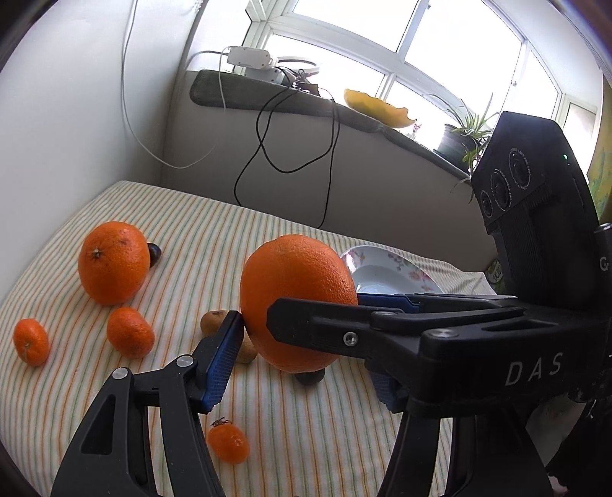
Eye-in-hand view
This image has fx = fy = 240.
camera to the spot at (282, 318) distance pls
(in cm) 8.9 centimeters
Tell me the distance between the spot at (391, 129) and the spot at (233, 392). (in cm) 55.4 centimeters
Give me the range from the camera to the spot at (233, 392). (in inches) 5.7 inches
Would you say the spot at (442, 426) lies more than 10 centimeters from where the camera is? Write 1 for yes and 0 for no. 1
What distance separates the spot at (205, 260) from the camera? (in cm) 23.6 centimeters
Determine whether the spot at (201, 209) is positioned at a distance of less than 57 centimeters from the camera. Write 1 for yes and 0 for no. 1
